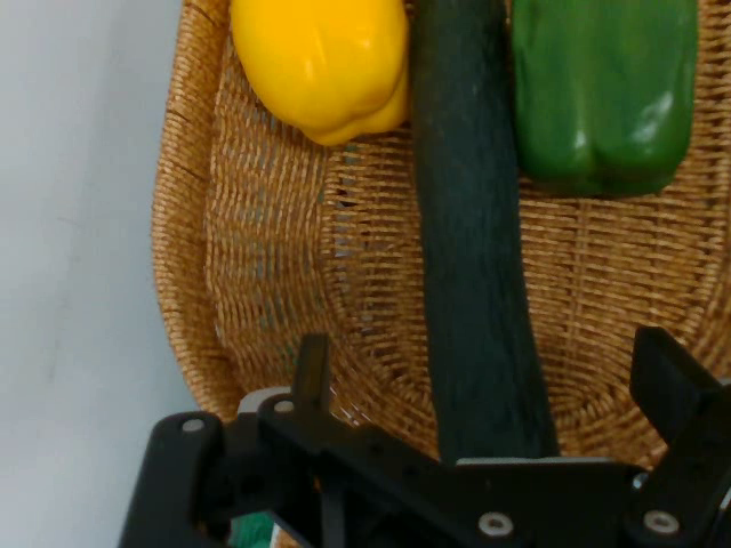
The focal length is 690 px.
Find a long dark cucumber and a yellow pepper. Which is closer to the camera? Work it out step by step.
Long dark cucumber: at (474, 284), depth ≈ 21.5 cm
Yellow pepper: at (326, 62), depth ≈ 26.5 cm
Depths: 21.5 < 26.5
Closer: long dark cucumber
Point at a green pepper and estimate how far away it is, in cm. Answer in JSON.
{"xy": [605, 91], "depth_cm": 23.4}
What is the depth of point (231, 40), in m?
0.298
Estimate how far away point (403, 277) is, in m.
0.307
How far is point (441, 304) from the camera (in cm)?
21.9
